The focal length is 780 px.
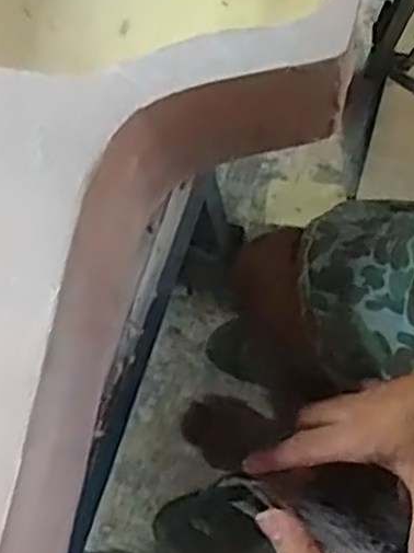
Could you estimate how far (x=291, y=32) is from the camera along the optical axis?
1.602 ft

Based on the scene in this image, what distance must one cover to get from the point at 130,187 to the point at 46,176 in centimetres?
8.7

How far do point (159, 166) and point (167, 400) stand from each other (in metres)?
0.794

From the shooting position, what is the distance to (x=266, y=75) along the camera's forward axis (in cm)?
48.8

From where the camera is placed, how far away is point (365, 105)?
1398 mm

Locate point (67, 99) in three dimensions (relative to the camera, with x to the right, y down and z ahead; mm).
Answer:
(-86, -111, 492)

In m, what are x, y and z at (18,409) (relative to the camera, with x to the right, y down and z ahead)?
(-0.095, 0.067, 0.429)

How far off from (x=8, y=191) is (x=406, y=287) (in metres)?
0.267

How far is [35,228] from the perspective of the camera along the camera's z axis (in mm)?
467

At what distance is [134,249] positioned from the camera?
0.593m

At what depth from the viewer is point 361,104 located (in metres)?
1.397

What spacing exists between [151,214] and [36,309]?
17.5cm

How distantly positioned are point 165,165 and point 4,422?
0.725ft

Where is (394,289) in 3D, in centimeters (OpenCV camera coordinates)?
(13.1, 0.9, 53.4)

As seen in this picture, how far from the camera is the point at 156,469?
127.7 cm

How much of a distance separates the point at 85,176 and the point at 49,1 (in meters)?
0.216

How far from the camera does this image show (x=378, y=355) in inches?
21.19

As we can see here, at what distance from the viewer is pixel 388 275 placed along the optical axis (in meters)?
0.539
